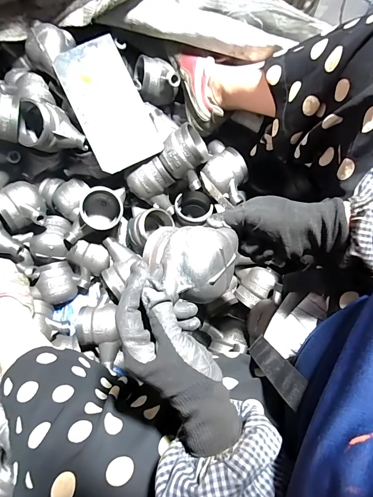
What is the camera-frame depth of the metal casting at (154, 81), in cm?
62.5
